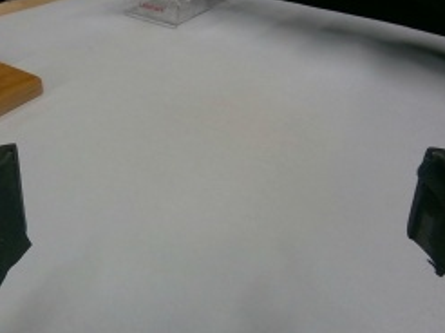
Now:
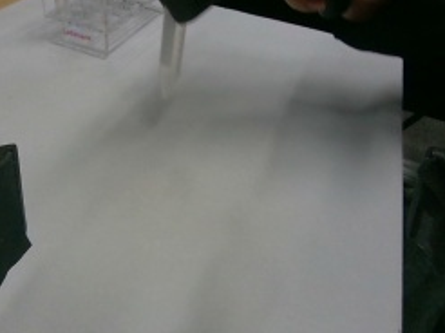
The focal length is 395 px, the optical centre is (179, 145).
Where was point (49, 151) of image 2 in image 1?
[123, 85]
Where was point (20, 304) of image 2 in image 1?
[94, 181]
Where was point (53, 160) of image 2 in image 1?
[126, 90]
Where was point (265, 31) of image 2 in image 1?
[327, 18]
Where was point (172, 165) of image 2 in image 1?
[235, 103]
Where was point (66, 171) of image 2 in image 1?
[137, 98]
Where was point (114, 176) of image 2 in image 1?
[181, 105]
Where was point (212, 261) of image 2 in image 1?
[271, 171]
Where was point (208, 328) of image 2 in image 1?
[266, 216]
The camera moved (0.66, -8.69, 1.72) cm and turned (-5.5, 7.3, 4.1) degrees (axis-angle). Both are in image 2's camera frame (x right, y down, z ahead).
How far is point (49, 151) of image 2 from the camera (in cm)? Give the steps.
Match in image 1: (123, 85)
Lens distortion: small
Corrected for the turn = (123, 85) rotated by (5.5, -7.3, -4.1) degrees = (63, 49)
Parallax in y = 49 - 151 = -102 px
Pixels from centre = 49 - 145 = -96 px
Depth = (focal length * move down - pixels from centre * move ahead) / parallax = (395 * (-8.69) - (-96) * 1.72) / (-102) = (-3432.55 - (-165.12)) / (-102) = -3267.43 / (-102) = 32.0 cm
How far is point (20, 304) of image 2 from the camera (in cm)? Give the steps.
Match in image 1: (94, 181)
Lens distortion: small
Corrected for the turn = (94, 181) rotated by (5.5, -7.3, -4.1) degrees = (42, 152)
Parallax in y = 152 - 304 = -152 px
Pixels from centre = 152 - 145 = 7 px
Depth = (focal length * move down - pixels from centre * move ahead) / parallax = (395 * (-8.69) - 7 * 1.72) / (-152) = (-3432.55 - 12.04) / (-152) = -3444.59 / (-152) = 22.7 cm
